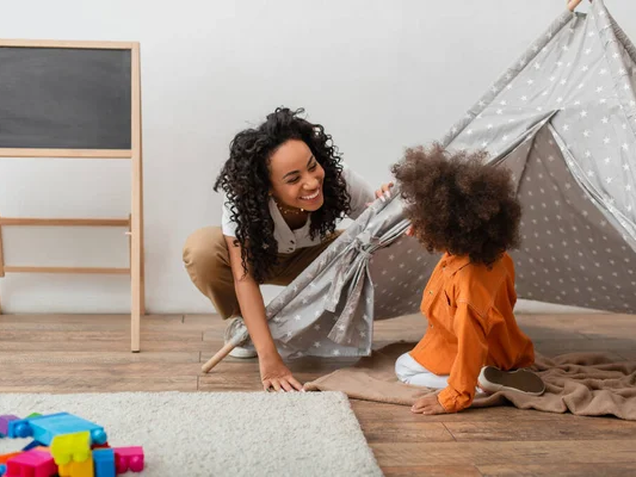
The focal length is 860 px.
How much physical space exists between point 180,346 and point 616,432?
151cm

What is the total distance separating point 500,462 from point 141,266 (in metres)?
1.99

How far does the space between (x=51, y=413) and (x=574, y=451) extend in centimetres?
128

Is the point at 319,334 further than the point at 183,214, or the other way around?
the point at 183,214

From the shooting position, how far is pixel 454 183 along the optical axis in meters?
2.21

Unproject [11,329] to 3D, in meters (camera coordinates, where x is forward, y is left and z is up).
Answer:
(3.21, 1.15, -0.34)

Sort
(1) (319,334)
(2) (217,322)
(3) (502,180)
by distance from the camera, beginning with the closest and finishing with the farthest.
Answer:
(3) (502,180) < (1) (319,334) < (2) (217,322)

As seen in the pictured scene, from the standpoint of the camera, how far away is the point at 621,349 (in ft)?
9.70

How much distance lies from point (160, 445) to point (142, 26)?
202 cm

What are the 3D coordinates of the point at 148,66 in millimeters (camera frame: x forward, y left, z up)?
(3459, 683, 695)

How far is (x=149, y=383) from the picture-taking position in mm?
2520

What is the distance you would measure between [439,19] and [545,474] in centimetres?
218

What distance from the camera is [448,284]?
232cm

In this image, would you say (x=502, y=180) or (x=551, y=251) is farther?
(x=551, y=251)

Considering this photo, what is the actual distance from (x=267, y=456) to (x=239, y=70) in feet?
6.50

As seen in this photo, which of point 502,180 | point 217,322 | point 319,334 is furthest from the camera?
point 217,322

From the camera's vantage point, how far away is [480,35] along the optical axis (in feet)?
11.6

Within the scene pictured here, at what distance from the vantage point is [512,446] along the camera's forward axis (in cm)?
199

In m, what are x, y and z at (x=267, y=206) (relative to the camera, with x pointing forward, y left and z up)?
(2.62, 0.15, 0.10)

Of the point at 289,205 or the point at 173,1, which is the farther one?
the point at 173,1

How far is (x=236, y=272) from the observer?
105 inches

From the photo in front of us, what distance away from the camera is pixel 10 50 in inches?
116

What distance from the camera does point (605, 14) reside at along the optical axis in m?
2.35
